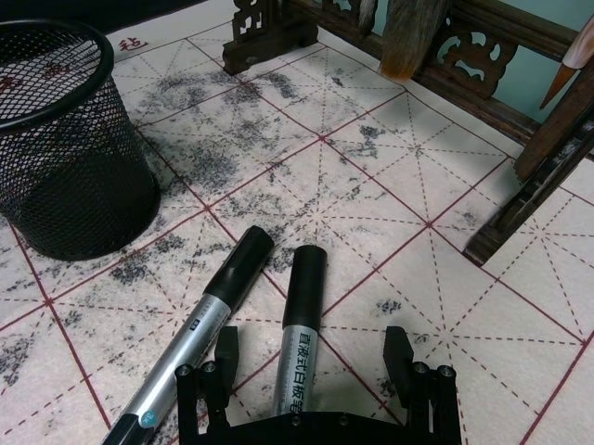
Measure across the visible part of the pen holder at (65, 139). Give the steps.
Physical span ≈ 12.4 cm
Edge pixels: (80, 24), (80, 260)
Apparent span = 260 - 24 = 236 px
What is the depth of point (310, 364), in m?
0.17
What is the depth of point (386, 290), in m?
0.20
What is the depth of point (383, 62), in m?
0.22
